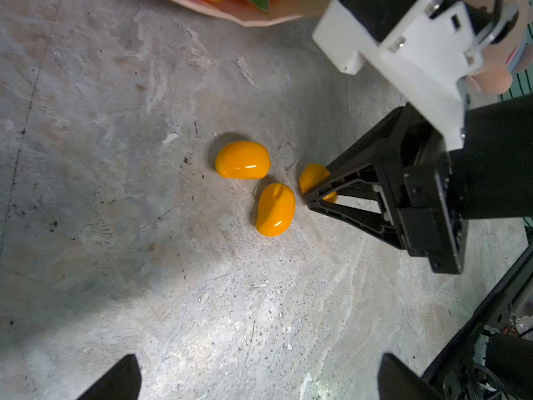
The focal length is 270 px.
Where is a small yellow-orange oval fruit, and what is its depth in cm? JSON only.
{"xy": [242, 160], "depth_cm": 17.7}
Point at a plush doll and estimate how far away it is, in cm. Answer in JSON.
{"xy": [509, 56], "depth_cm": 26.7}
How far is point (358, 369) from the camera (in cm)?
24.4
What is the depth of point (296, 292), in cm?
21.6
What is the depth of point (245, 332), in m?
0.19
